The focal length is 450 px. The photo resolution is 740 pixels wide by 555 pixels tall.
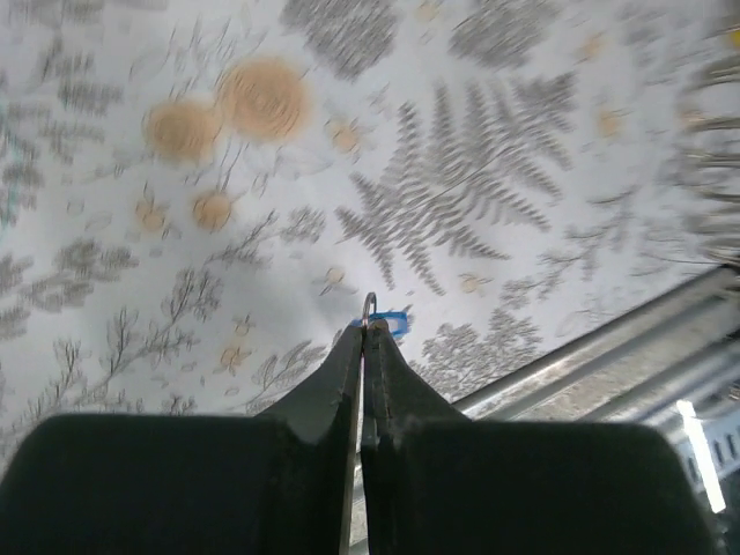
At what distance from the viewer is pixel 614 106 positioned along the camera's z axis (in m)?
0.26

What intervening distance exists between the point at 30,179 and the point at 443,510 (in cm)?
22.9

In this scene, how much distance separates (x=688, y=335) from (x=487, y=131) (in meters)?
0.19

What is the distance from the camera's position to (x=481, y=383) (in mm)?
250

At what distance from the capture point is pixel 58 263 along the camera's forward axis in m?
0.20

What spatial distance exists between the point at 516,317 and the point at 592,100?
0.13 meters

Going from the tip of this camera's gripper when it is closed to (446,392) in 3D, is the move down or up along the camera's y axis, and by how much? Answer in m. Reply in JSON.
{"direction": "down", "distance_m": 0.041}

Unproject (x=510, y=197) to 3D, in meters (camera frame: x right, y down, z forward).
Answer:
(0.076, -0.047, 0.247)

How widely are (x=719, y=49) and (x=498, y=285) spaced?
0.21m

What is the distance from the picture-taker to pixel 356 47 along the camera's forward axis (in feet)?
0.72

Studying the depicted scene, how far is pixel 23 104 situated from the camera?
7.42 inches

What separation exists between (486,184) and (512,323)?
7.8cm

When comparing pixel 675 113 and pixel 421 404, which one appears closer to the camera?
pixel 421 404

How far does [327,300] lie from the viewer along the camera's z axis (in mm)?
225

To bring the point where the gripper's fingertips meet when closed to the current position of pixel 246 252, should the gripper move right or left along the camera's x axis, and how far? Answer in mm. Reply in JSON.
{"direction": "left", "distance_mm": 56}

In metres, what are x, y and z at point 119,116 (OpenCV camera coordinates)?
(-0.112, -0.074, 0.197)

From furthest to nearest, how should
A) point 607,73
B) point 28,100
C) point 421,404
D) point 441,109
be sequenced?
point 607,73 → point 441,109 → point 28,100 → point 421,404

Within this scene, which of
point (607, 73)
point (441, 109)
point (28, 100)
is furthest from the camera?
point (607, 73)

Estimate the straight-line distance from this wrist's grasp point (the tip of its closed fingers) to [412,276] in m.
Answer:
0.09

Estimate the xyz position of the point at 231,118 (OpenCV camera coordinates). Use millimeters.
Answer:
(-66, -77, 209)

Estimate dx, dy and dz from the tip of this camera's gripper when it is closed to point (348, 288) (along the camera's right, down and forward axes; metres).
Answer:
(-0.008, -0.016, 0.079)

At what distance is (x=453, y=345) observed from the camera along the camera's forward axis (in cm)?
24.4

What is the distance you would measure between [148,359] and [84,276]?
4.6cm

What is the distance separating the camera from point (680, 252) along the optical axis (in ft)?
0.91

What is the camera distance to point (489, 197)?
244 millimetres

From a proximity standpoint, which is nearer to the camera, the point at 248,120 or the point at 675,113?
the point at 248,120

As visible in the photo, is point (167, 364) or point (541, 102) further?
point (541, 102)
